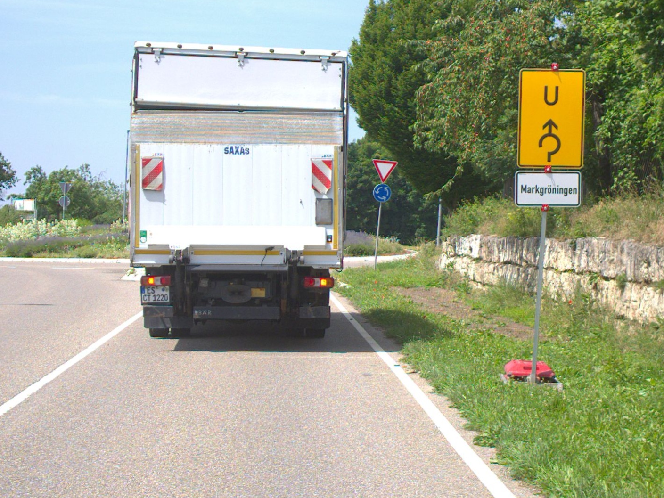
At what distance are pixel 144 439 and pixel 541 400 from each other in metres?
3.87

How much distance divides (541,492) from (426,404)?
4.64 meters

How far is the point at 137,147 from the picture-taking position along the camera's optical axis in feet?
61.0

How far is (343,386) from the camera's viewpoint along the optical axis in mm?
15576

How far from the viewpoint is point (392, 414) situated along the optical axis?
13345mm

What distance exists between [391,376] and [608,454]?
6.50 metres

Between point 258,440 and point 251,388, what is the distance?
3.58 m

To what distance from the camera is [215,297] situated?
18957mm

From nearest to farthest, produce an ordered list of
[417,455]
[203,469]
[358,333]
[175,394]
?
[203,469] → [417,455] → [175,394] → [358,333]

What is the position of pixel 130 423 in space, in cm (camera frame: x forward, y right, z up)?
(1254, -157, -135)

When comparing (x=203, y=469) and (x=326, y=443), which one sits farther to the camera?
(x=326, y=443)

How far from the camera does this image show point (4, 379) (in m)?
15.9

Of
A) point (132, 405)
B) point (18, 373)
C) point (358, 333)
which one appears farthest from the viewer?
point (358, 333)

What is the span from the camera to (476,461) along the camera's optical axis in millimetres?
10822

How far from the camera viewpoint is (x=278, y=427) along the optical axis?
1246cm

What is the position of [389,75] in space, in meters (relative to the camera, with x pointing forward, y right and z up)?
(52.87, 1.86, 5.65)

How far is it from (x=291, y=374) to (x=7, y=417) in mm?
4493

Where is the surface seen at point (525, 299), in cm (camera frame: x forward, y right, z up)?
(2945, 352, -92)

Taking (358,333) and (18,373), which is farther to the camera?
(358,333)

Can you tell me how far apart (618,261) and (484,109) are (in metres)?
5.49

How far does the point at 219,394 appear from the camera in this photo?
14757 mm

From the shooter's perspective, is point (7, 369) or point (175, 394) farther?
point (7, 369)

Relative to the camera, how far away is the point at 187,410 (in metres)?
13.5
